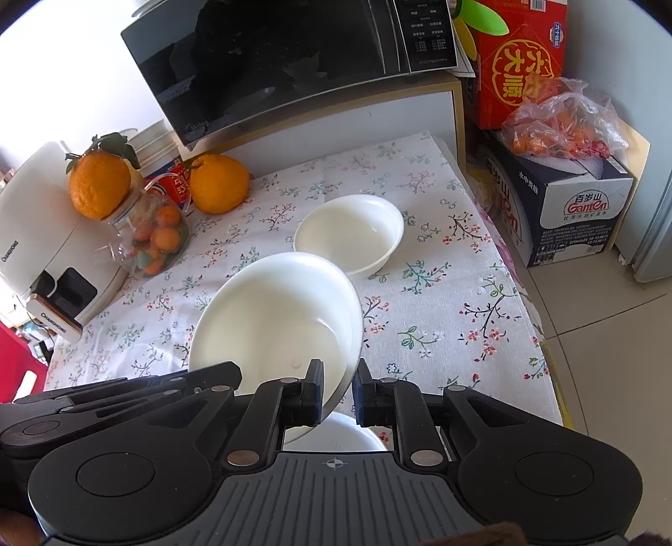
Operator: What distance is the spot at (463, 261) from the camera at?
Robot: 0.301 m
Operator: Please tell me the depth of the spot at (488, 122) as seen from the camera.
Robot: 0.554 m
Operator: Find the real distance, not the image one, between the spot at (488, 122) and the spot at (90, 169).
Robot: 0.735 m
